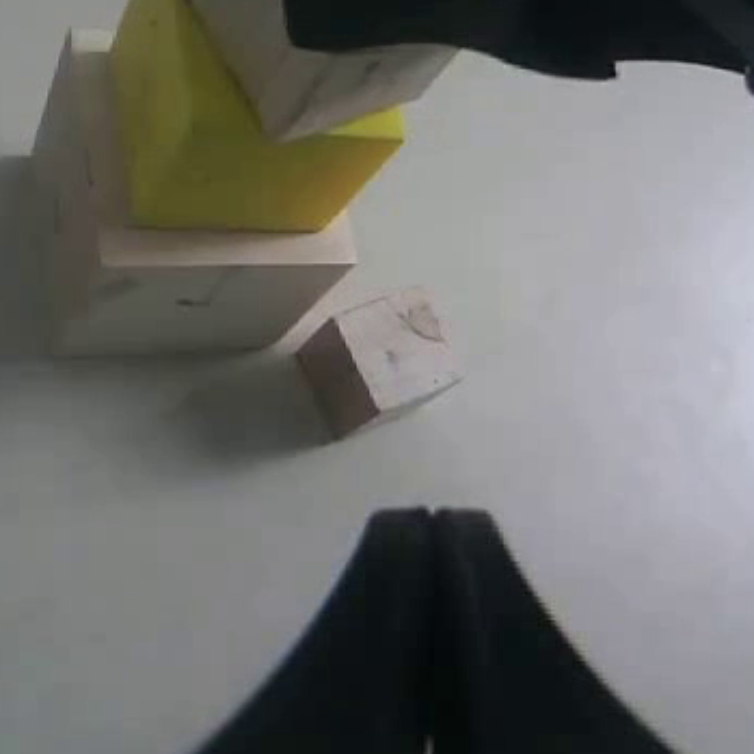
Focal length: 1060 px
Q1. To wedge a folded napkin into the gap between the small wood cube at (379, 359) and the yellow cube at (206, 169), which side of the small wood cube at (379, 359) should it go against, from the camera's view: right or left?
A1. Left.

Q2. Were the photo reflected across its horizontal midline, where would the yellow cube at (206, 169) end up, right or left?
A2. Left.

